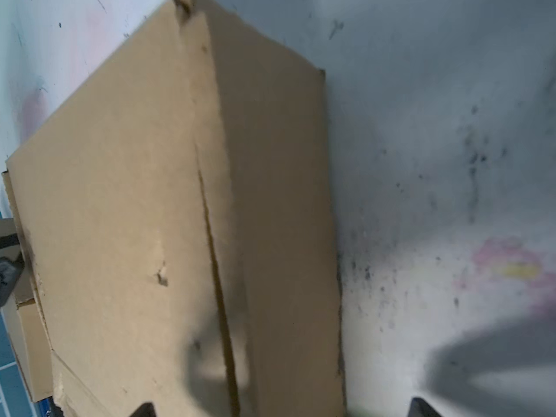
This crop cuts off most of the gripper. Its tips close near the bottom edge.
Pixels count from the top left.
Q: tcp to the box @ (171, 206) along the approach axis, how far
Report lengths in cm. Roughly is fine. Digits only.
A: 2
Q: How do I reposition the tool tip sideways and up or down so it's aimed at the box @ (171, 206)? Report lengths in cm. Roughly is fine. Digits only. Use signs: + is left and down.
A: +3, -6
